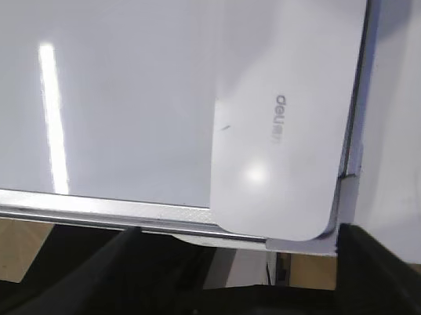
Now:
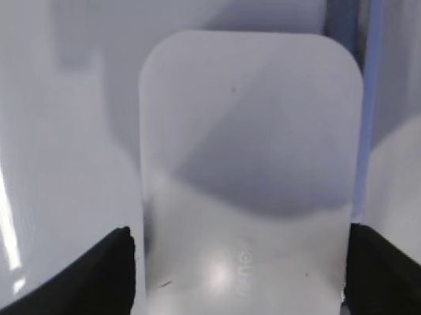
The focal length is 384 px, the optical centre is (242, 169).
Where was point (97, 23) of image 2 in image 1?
out of view
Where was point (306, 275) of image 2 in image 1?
[319, 131]
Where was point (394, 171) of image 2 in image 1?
[397, 87]
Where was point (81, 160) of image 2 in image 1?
[173, 61]
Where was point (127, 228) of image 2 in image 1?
on the gripper
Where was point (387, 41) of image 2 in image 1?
out of view
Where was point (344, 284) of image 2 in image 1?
on the gripper
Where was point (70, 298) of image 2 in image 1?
on the gripper
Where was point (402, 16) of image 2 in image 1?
out of view
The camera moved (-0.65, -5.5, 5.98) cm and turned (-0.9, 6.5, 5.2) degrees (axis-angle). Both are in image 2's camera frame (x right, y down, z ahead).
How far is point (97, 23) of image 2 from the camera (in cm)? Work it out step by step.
Match in image 1: out of view, so can't triangulate
Depth: about 13.3 cm
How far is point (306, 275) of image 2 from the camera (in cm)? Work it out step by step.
Match in image 1: (319, 131)
Lens distortion: small
With the camera's turn undone = (319, 131) rotated by (0.9, -6.5, -5.2) degrees = (271, 121)
Disparity in y = 121 - 275 = -154 px
Pixels from centre = 121 - 169 = -48 px
Depth = (focal length * move down - pixels from centre * move ahead) / disparity = (384 * (-5.5) - (-48) * 5.98) / (-154) = (-2112 - (-287.04)) / (-154) = -1824.96 / (-154) = 11.9 cm
